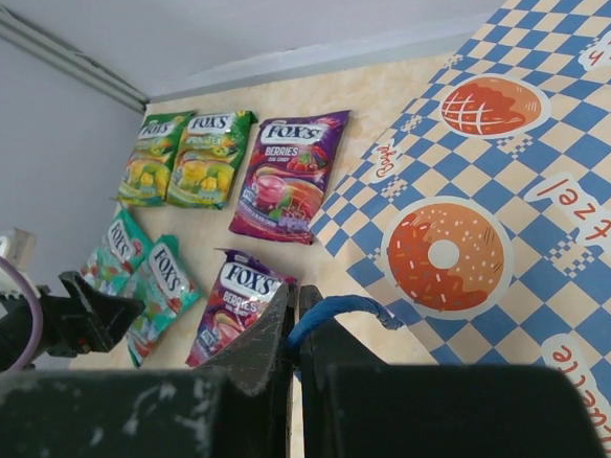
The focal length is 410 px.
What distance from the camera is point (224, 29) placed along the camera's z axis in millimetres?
563

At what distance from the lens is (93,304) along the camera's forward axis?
448 millimetres

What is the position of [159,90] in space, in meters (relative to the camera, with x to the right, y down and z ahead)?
(-0.271, -0.257, 0.763)

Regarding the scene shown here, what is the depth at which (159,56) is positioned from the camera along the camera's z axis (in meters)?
0.668

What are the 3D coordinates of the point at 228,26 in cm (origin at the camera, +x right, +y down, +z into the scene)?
(-10.4, -27.3, 55.4)

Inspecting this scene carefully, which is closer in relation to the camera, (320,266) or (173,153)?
(320,266)

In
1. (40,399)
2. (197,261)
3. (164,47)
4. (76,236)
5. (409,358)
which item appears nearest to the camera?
(40,399)

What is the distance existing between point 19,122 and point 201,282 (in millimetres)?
420

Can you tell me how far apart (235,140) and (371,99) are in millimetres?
197

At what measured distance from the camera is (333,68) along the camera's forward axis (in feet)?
1.730

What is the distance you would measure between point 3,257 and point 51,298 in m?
0.065

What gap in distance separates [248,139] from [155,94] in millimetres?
319

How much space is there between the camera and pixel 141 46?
0.649m

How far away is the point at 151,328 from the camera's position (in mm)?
541

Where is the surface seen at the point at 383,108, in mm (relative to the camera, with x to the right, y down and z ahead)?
(88, -136, 462)

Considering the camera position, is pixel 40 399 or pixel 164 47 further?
pixel 164 47

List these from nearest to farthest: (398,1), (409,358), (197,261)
(409,358) → (398,1) → (197,261)

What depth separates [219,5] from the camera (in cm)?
51.6

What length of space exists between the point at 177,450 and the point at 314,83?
21.48 inches

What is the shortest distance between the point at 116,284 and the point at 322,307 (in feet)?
1.976

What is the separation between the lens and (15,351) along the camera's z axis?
0.398 metres

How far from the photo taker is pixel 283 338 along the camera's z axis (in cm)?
9.3

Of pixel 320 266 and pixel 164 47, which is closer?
pixel 320 266
